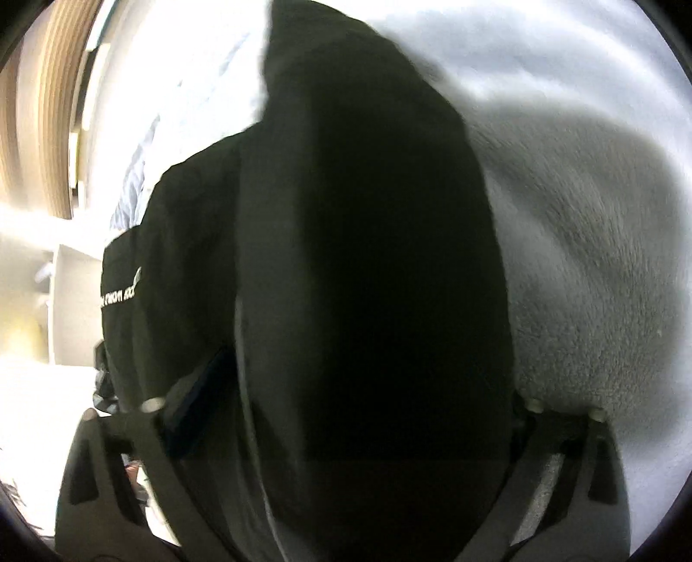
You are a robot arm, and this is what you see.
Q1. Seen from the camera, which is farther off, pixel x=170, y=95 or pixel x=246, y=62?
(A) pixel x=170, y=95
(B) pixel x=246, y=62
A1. (A) pixel x=170, y=95

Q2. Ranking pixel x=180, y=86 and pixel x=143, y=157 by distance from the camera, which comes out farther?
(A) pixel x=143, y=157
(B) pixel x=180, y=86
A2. (A) pixel x=143, y=157

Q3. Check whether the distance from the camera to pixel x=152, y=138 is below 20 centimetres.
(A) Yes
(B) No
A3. (B) No

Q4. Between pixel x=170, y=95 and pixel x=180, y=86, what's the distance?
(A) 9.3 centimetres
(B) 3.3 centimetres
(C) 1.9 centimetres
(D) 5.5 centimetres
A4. (B) 3.3 centimetres

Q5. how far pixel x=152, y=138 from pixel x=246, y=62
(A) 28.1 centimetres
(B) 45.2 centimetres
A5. (B) 45.2 centimetres

